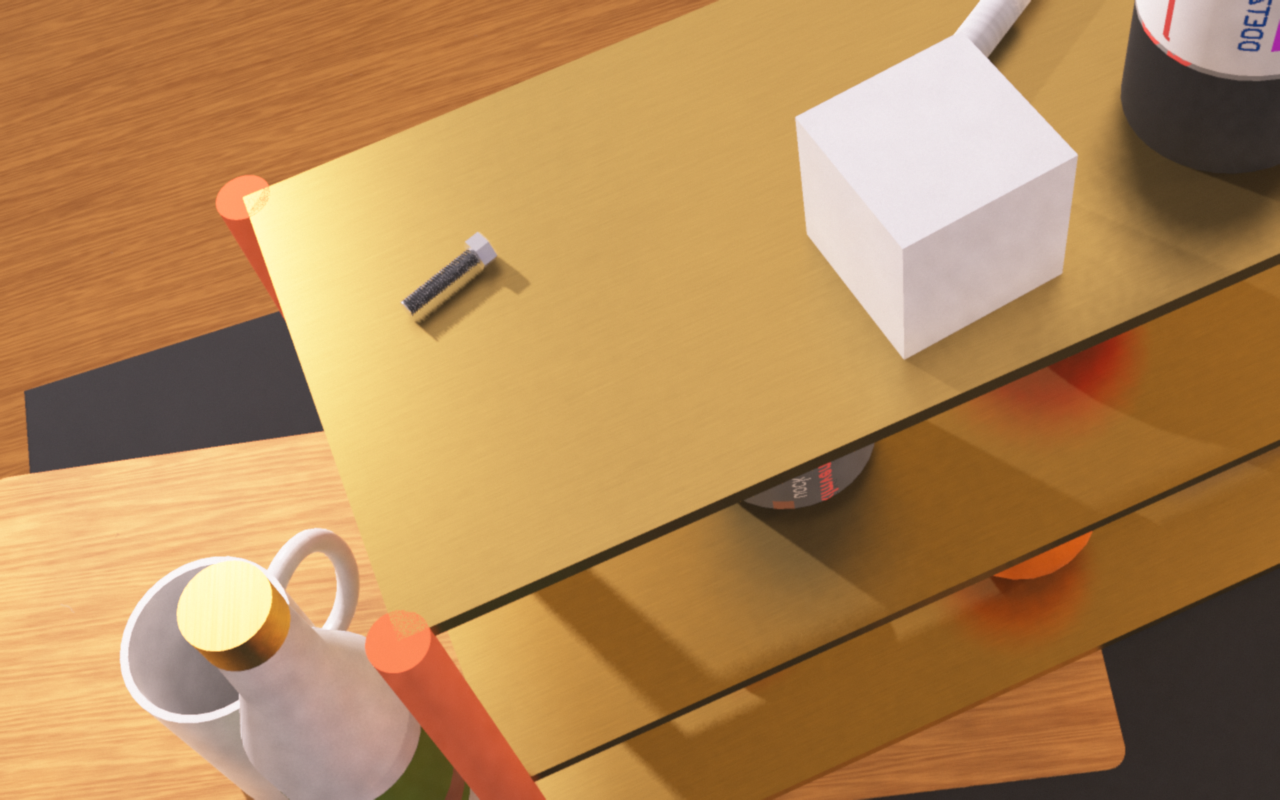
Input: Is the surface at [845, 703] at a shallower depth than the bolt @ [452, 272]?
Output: no
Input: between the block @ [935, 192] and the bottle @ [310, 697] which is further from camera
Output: the bottle
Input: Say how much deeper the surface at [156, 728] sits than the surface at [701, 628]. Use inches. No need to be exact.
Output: ~6 inches
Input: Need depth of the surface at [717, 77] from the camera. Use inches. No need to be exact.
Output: ~20 inches
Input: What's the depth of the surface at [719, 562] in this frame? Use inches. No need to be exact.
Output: ~22 inches
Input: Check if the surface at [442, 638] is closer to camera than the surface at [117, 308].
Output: yes
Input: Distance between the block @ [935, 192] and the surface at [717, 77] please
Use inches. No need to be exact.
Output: ~5 inches
